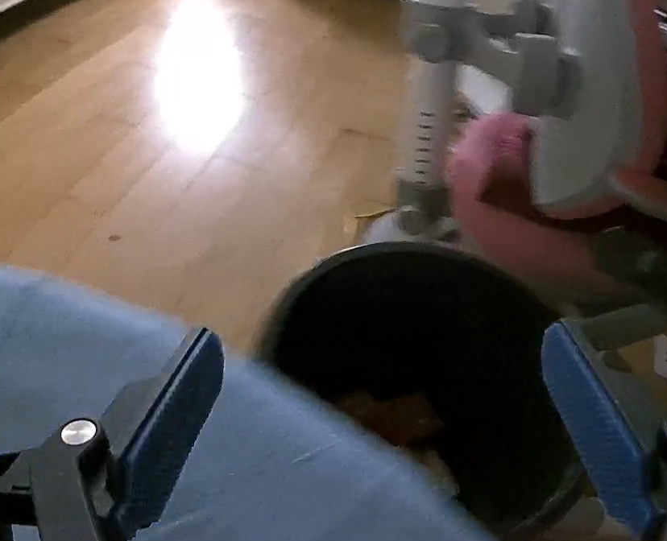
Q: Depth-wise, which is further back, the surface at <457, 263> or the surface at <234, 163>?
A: surface at <234, 163>
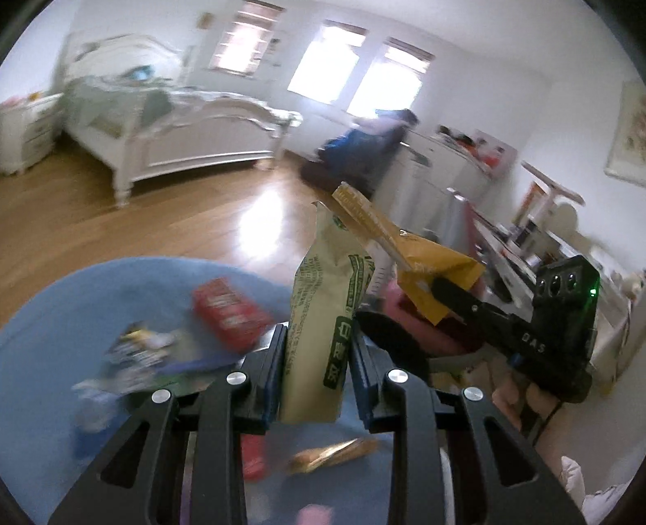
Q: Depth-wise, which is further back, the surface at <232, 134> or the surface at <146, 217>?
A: surface at <232, 134>
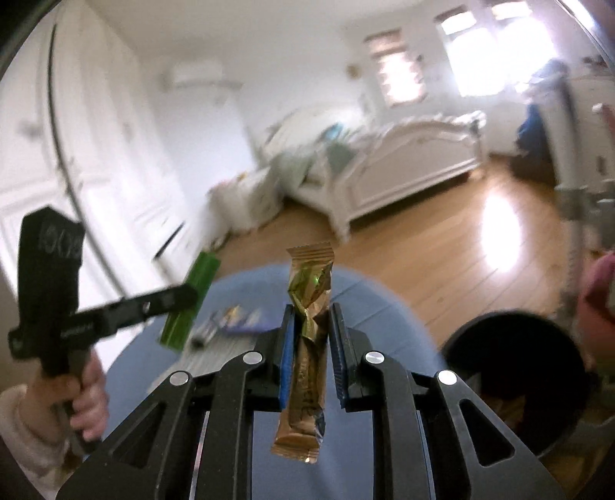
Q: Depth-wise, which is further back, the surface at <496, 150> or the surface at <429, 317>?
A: surface at <496, 150>
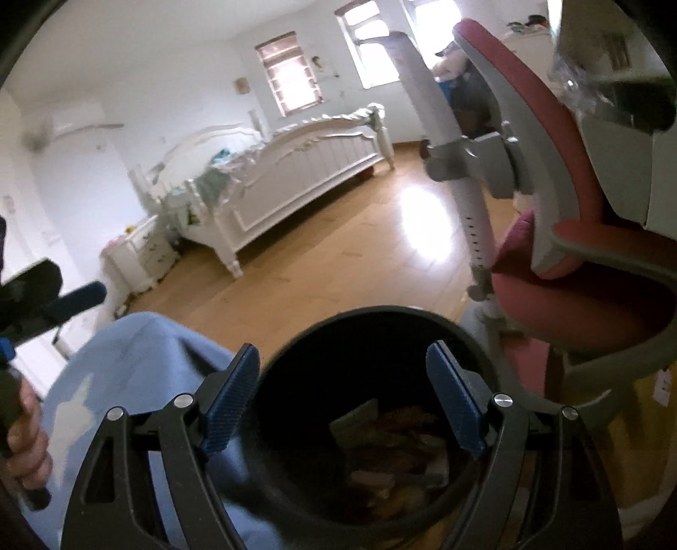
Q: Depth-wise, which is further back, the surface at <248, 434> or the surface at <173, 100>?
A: surface at <173, 100>
